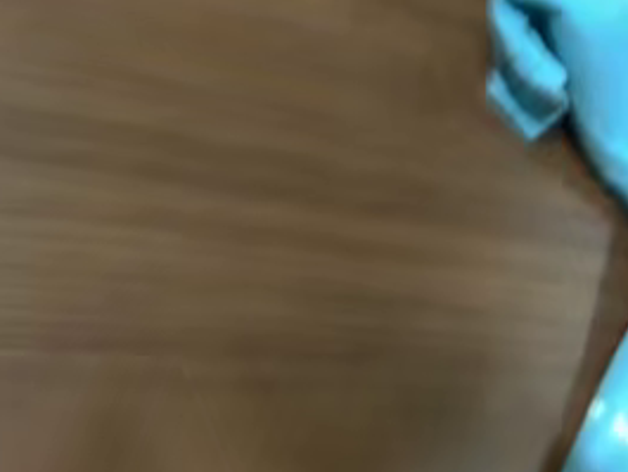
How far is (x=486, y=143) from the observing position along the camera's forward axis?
0.775 feet

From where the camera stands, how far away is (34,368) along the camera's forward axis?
175 mm

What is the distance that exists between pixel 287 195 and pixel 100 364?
6.4cm

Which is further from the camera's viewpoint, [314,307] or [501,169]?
[501,169]

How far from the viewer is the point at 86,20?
19.5cm

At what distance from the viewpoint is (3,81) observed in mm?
184

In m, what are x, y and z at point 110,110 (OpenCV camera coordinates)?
(-0.051, -0.032, 0.193)

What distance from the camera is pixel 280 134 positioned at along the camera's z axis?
8.25 inches

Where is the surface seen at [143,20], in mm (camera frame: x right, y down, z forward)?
(-45, -57, 201)

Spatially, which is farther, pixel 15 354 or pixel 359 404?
pixel 359 404

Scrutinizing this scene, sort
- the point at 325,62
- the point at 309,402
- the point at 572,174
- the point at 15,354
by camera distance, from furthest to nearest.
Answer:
the point at 572,174 > the point at 325,62 > the point at 309,402 > the point at 15,354

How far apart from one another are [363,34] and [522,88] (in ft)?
0.175

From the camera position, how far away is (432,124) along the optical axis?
230 millimetres

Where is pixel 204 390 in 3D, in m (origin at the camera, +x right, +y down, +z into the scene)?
(-0.026, 0.037, 0.189)

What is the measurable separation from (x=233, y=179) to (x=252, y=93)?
0.025 meters

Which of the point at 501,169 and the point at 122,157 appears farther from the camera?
the point at 501,169

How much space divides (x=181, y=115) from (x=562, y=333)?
0.425 feet

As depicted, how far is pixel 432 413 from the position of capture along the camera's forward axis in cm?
21.0

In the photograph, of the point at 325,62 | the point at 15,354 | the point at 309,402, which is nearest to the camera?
the point at 15,354

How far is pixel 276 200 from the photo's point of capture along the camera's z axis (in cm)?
20.5

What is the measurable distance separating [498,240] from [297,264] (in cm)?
6.6

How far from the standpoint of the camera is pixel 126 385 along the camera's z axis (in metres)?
0.182

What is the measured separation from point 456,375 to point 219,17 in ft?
0.389
